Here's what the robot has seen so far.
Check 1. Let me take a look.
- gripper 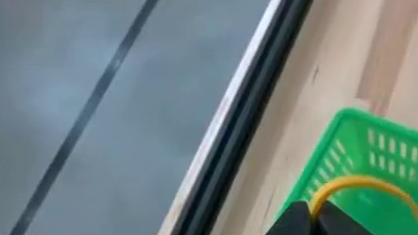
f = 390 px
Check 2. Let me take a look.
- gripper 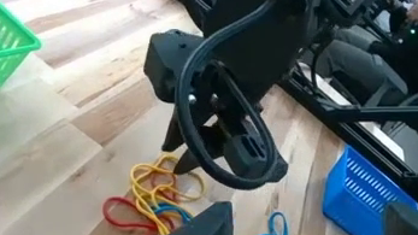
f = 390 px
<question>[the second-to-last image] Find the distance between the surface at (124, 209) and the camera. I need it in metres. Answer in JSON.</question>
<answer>{"result_m": 1.54}</answer>
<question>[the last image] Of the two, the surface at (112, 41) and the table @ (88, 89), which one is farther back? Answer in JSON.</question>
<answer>{"result": "surface at (112, 41)"}</answer>
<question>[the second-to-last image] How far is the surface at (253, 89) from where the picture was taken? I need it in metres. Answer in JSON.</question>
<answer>{"result_m": 0.33}</answer>
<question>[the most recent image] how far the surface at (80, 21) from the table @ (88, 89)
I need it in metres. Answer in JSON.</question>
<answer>{"result_m": 0.12}</answer>
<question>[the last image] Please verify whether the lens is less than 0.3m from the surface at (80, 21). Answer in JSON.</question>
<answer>{"result": false}</answer>
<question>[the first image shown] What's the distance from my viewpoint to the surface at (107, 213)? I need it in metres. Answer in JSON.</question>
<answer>{"result_m": 1.57}</answer>
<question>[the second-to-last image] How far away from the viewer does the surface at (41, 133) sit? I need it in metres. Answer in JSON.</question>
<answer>{"result_m": 2.00}</answer>
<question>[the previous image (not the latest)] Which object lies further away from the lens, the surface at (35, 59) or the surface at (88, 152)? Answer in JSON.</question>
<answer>{"result": "surface at (35, 59)"}</answer>
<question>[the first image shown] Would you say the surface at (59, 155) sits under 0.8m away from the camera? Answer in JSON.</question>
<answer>{"result": false}</answer>
